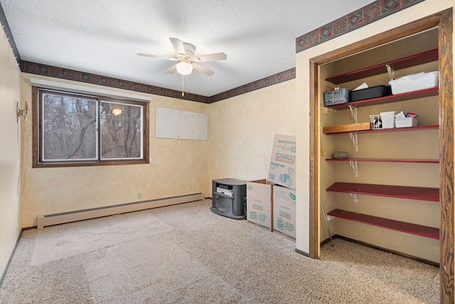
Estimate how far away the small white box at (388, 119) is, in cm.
221.7
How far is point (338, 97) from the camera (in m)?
2.586
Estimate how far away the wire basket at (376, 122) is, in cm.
232.4
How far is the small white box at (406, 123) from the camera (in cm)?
211.9
